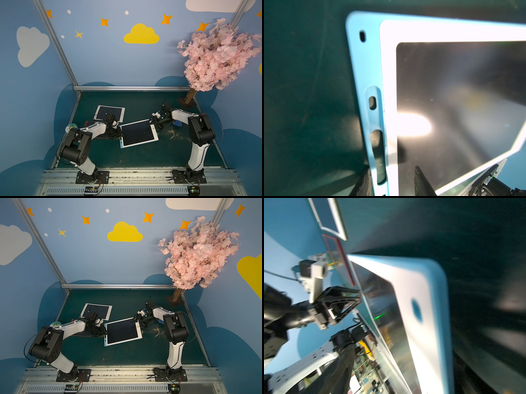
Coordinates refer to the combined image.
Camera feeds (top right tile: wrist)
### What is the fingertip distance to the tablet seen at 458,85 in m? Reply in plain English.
The gap is 0.089m.

